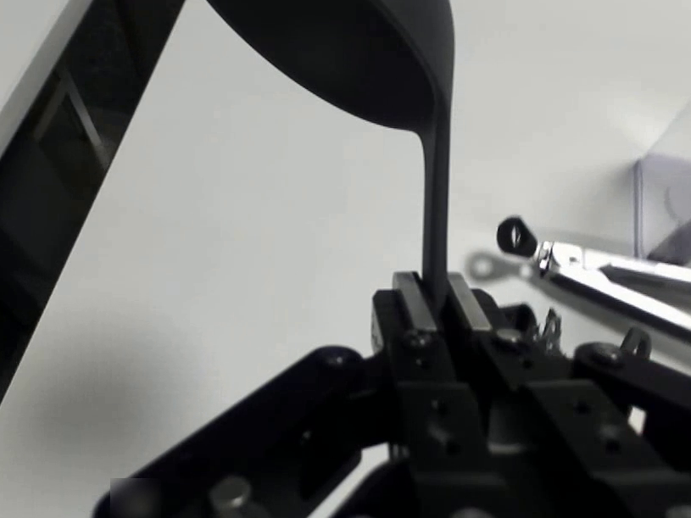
depth at point (641, 341): 34.2 centimetres
distance from point (47, 186) to point (432, 504): 55.2 centimetres
real distance point (542, 379) to point (641, 341): 26.2 centimetres
which farther point (542, 379) or point (432, 504): point (542, 379)
Euclidean distance point (675, 160) to point (72, 30): 43.7 centimetres
depth of point (675, 160): 38.6 centimetres
point (202, 197) depth from viewpoint: 37.4 centimetres
range to point (47, 186): 53.2 centimetres
